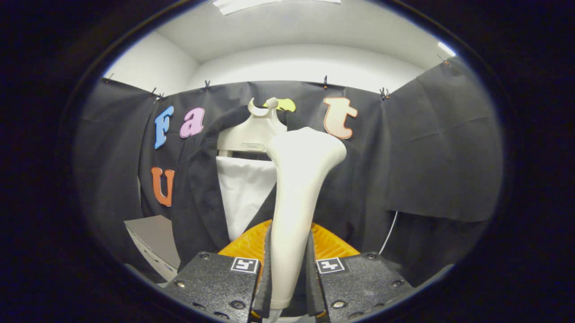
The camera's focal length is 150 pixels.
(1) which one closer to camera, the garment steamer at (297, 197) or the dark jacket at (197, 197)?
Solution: Comparing the garment steamer at (297, 197) and the dark jacket at (197, 197), the smaller distance from the camera belongs to the garment steamer.
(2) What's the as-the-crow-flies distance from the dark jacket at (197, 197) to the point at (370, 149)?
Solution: Measured in 3D, the distance from the dark jacket at (197, 197) to the point at (370, 149) is 741 mm.
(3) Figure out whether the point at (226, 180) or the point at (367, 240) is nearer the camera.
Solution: Of the point at (367, 240) and the point at (226, 180), the lower depth value goes to the point at (226, 180).
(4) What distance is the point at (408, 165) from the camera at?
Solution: In camera coordinates, the point at (408, 165) has a depth of 489 mm.
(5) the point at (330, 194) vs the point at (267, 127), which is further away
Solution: Of the point at (330, 194) and the point at (267, 127), the camera is farther from the point at (267, 127).
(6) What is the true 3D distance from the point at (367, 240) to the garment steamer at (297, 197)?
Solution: The direct distance between the point at (367, 240) and the garment steamer at (297, 197) works out to 679 mm.
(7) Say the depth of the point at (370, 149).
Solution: Looking through the camera, the point at (370, 149) is about 661 mm away.
